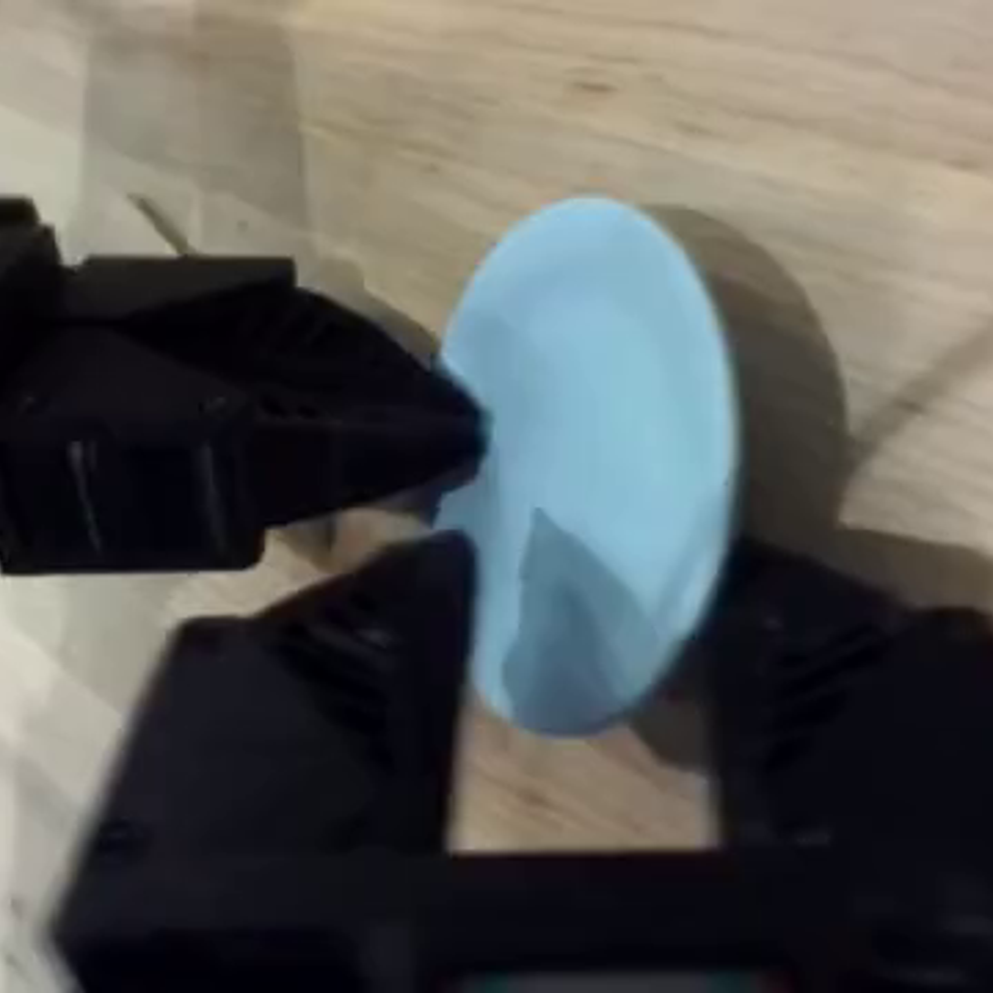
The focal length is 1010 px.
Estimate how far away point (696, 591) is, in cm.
18.9
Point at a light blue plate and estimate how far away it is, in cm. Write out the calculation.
Position in the image: (583, 348)
Edge pixels: (580, 733), (597, 198)
Apparent span = √((597 − 580)² + (733 − 198)²) = 535 px
True span ≈ 11.3 cm
Distance from the camera = focal length × true span / apparent span = 1010 × 11.3 / 535 = 21.3 cm
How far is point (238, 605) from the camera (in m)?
0.319
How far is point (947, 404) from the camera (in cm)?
19.9
